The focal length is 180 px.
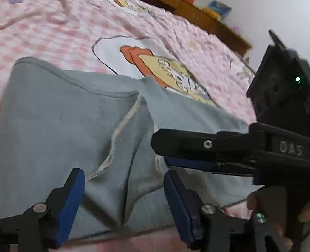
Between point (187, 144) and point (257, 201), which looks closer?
point (187, 144)

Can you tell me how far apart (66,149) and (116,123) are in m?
0.060

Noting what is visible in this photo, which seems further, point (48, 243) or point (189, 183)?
point (189, 183)

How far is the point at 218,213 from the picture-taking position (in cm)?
7.6

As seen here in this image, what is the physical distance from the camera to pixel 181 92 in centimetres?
34.6

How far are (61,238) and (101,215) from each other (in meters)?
0.071

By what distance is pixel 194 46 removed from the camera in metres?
0.712

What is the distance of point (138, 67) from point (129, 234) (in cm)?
27.4

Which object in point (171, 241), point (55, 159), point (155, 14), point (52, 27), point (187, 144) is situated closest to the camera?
point (187, 144)

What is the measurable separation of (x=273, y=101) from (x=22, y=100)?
21.9 centimetres

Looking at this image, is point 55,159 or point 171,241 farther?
point 171,241

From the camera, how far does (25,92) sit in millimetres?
128

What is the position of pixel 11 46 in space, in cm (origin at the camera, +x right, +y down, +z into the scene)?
(-22.4, -13.2, 20.5)

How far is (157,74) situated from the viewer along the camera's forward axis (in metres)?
0.341

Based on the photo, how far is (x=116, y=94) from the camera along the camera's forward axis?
0.664 feet

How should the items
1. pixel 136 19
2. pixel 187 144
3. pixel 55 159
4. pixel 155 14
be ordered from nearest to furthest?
pixel 187 144 → pixel 55 159 → pixel 136 19 → pixel 155 14

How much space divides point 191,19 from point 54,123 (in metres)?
2.620

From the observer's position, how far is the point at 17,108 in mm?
122

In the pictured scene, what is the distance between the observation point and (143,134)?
175mm

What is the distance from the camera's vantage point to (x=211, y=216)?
2.94 inches

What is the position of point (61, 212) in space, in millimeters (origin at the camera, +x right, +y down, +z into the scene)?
(-42, 41, 70)

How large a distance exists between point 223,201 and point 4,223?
25.4 cm

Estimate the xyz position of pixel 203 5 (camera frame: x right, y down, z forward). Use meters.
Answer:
(0.928, -2.029, 2.570)
